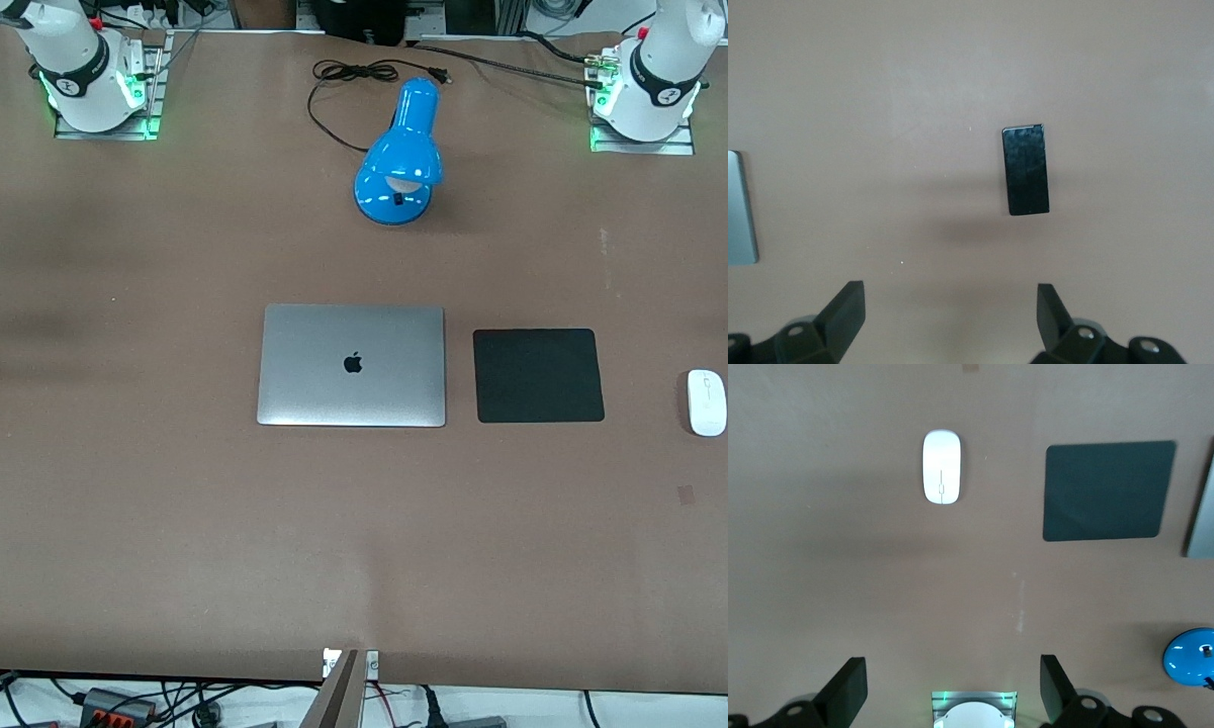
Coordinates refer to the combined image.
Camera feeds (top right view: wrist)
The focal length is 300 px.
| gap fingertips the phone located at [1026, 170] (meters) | 0.376 |
